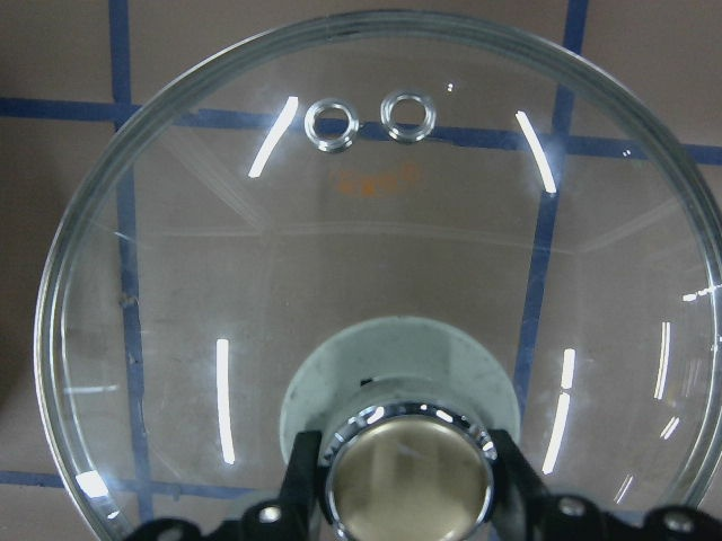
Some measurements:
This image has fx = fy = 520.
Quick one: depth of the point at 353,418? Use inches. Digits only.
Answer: 5.1
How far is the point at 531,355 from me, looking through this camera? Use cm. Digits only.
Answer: 31.4
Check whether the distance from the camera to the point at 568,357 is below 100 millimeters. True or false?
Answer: False.
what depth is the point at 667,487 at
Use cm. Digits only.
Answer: 20.0
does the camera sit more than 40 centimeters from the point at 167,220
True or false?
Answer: False.
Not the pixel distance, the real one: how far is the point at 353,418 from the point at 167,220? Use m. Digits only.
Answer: 0.203
